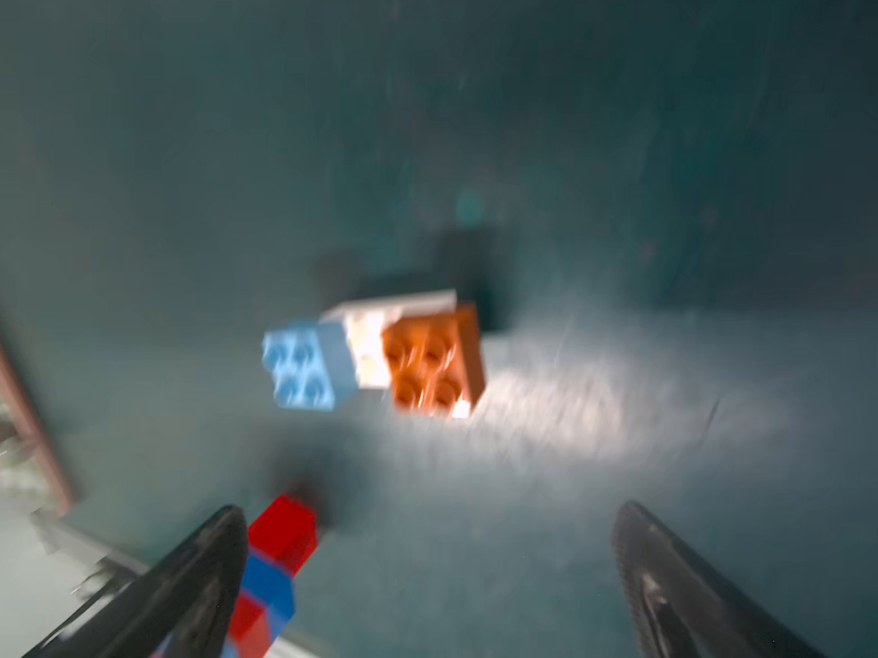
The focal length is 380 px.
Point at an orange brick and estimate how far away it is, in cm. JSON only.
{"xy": [432, 344], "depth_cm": 13.3}
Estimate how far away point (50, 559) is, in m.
0.615
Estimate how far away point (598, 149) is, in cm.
12.6
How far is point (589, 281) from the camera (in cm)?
13.9
